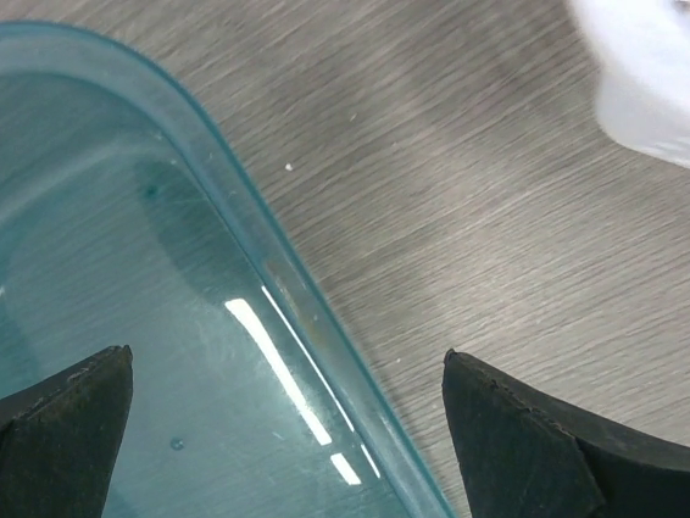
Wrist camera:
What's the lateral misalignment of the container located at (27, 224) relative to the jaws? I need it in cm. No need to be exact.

13 centimetres left

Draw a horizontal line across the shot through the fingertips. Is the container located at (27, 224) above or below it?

above

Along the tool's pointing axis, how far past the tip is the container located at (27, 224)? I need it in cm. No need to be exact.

12 centimetres

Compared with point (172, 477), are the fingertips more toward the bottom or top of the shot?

top

